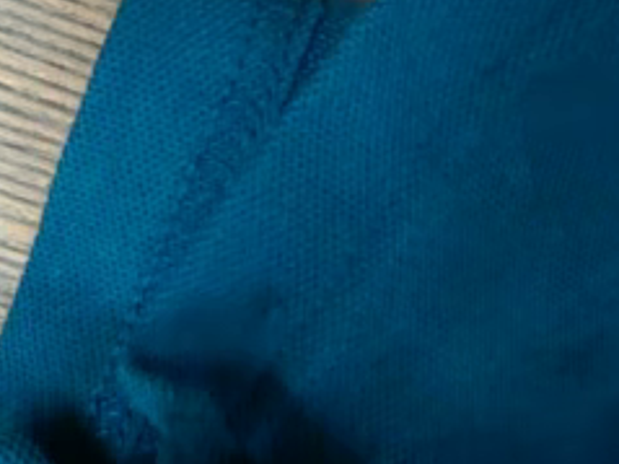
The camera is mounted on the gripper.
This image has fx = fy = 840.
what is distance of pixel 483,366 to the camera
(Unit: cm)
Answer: About 12.1 centimetres
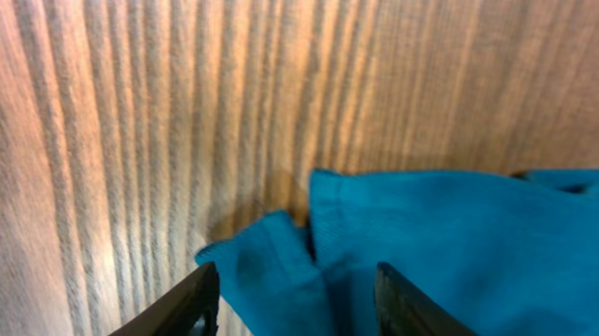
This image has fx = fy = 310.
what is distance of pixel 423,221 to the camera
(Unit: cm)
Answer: About 11.3 centimetres
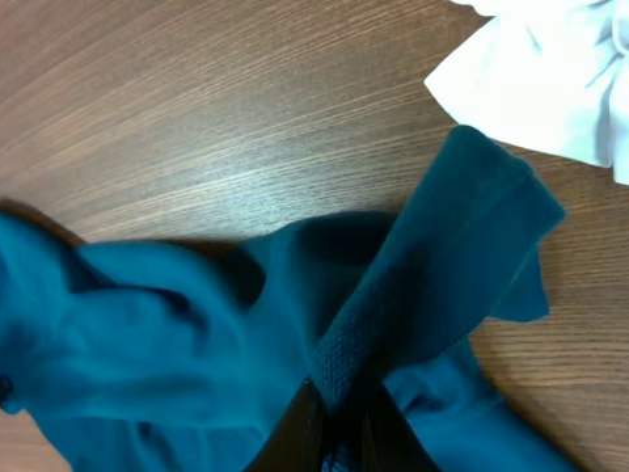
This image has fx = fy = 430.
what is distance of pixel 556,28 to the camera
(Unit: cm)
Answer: About 17.7 centimetres
